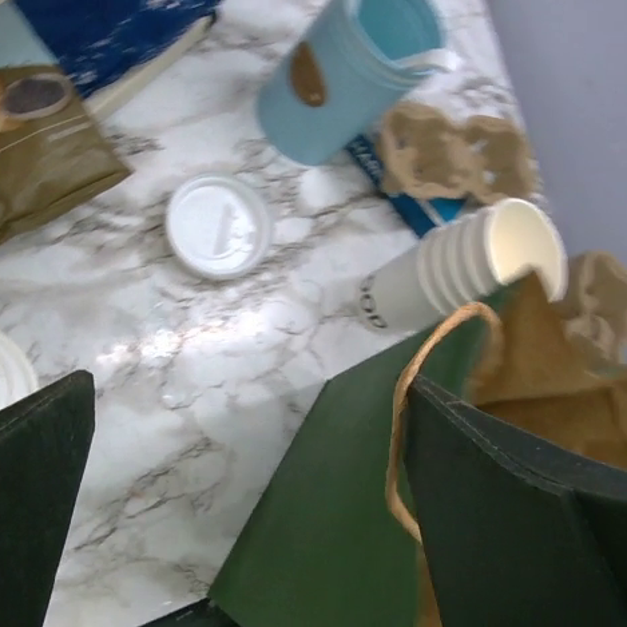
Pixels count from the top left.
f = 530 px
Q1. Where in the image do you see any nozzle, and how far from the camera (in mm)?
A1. I can't find the nozzle in this picture.

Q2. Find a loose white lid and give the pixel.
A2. (219, 227)

